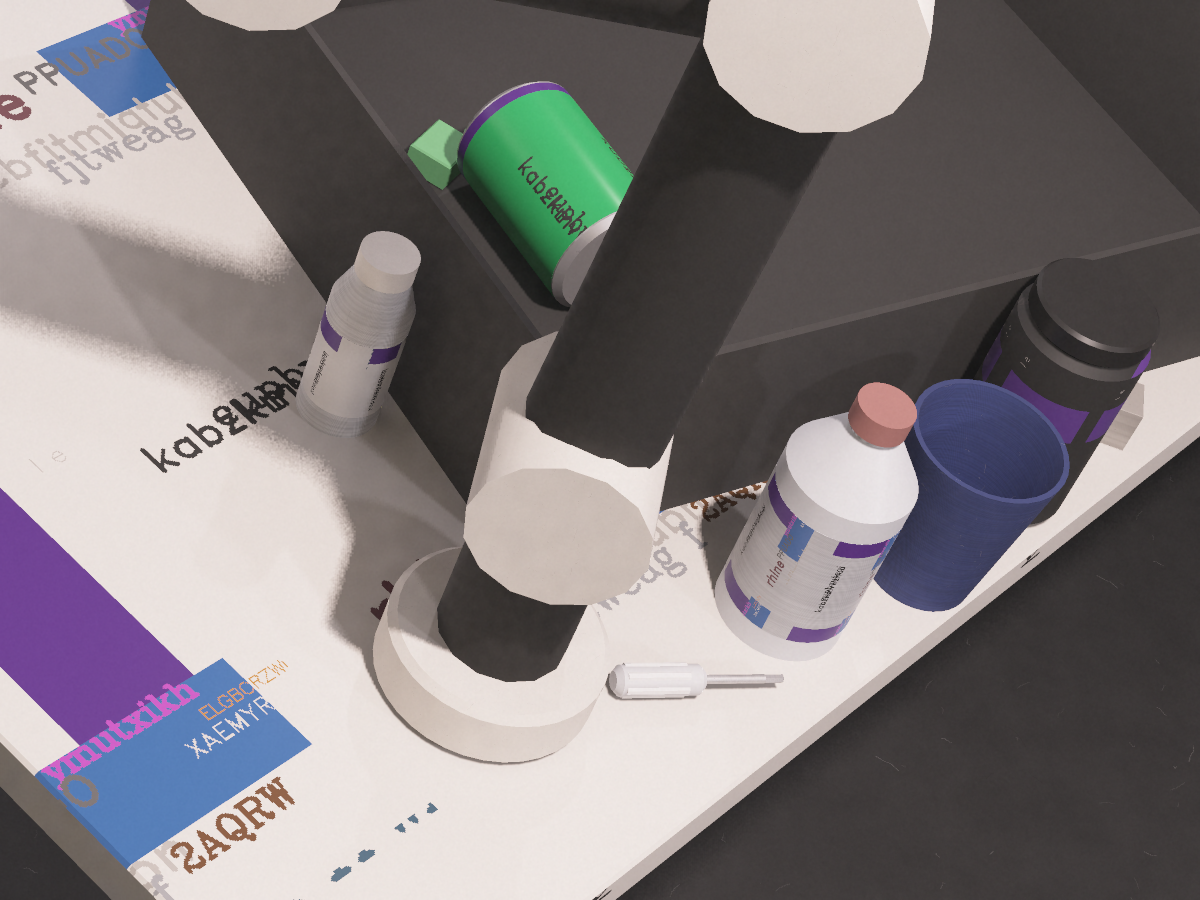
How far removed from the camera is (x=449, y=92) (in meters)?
1.689

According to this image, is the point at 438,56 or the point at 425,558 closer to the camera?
the point at 425,558

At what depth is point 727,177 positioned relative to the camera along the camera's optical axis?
113.7 cm

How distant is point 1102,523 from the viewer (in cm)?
296.2

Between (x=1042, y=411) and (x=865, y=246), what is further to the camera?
(x=865, y=246)

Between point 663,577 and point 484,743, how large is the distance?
171 mm

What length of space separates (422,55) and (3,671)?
537 millimetres

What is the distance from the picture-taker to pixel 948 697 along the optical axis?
2727mm

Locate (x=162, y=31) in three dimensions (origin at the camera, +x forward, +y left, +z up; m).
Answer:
(1.622, 0.242, 0.232)

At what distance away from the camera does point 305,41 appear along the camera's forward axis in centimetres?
150.1

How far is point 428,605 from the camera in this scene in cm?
137.0

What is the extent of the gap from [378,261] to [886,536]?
278 millimetres

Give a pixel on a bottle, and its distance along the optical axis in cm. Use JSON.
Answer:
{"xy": [360, 338], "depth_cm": 142.8}

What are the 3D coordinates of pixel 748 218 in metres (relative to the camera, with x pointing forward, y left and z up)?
(1.152, -0.058, 0.091)

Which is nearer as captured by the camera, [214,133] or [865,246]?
[214,133]

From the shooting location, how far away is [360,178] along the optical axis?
1.487 meters

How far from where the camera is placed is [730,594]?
4.798ft

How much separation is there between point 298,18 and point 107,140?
48.3 cm
